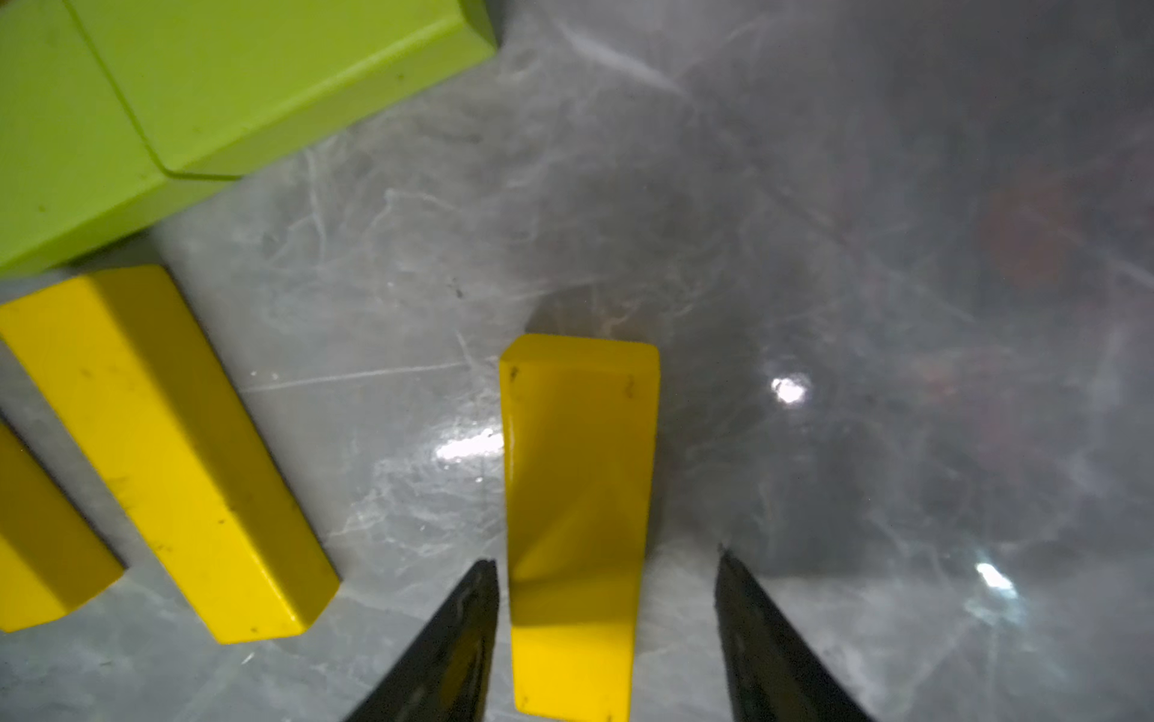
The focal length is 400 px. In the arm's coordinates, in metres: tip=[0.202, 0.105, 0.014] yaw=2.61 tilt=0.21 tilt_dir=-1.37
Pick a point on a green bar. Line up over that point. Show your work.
Green bar: at (187, 92)
Where the gripper would land: (595, 583)
Error right in the picture ≈ -0.068 m
Error up in the picture ≈ 0.094 m
Picture right, in the arm's axes = (cos(yaw), sin(yaw)) = (cos(2.61), sin(2.61)) = (-0.862, 0.507)
Picture up, in the arm's axes = (-sin(yaw), cos(yaw)) = (-0.507, -0.862)
Move = error right * picture right + error up * picture up = -0.068 * (-0.862, 0.507) + 0.094 * (-0.507, -0.862) = (0.011, -0.116) m
New position = tip + move = (0.202, 0.105) + (0.011, -0.116) = (0.213, -0.011) m
Length of the move = sqrt(0.011^2 + (-0.116)^2) = 0.117 m
Lined up before the move (within 0.02 m)? 0.117 >= 0.02, so no
